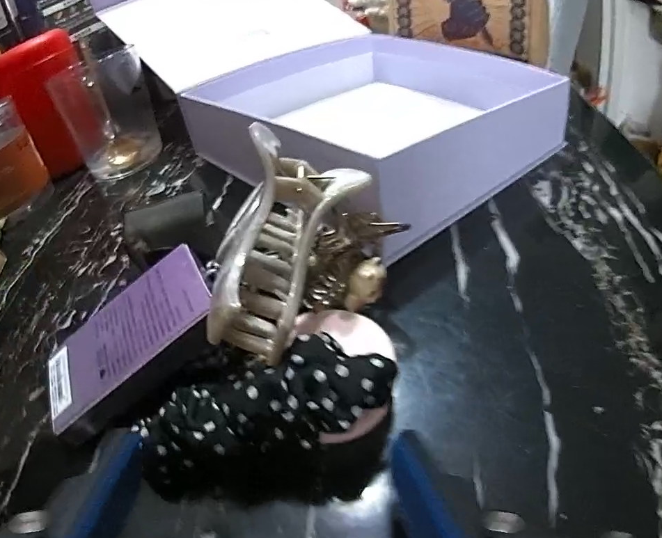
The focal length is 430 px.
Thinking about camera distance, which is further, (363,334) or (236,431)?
(363,334)

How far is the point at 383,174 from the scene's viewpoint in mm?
184

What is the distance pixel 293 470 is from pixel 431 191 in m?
0.147

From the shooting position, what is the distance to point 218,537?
12.0 centimetres

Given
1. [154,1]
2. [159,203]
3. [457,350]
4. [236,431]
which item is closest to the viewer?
[236,431]

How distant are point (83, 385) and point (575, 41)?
0.794m

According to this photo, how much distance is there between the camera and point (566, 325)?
17.7cm

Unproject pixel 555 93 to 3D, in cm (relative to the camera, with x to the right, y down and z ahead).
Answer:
(16.5, -13.0, 26.3)

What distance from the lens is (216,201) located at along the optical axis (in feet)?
0.937

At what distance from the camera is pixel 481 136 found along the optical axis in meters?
0.221

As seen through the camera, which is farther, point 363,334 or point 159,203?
point 159,203

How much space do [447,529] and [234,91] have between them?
359 mm

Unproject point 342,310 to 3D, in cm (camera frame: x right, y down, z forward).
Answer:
(0.5, 1.6, 16.5)

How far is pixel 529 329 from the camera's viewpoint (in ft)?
0.581

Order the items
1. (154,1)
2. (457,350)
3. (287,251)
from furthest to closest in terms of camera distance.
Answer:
(154,1) → (457,350) → (287,251)

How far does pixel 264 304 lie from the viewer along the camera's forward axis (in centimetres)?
13.6

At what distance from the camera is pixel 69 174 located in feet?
1.247

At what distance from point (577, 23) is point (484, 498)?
28.65 inches

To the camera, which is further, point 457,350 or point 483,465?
point 457,350

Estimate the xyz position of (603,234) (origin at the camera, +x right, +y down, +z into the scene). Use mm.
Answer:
(167, -26, 223)

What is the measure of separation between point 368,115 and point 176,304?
273 millimetres

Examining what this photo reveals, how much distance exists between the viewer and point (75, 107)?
11.31 inches

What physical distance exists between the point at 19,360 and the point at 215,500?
0.495 feet
